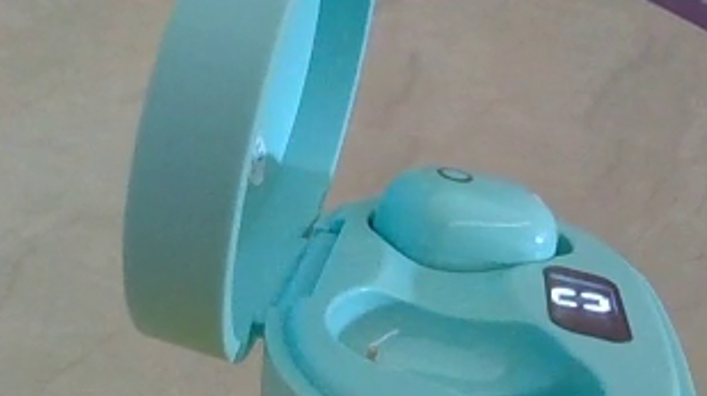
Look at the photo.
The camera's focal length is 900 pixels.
The real-world length of the earbud near (449, 218) comes to approximately 0.020m.
The 3D distance between the earbud near (449, 218) and the light blue charging case near (504, 349) comes to 0.017m.
The distance between the lens and the earbud near (449, 218) is 0.096m.
The distance from the camera to the lid is 0.067m.
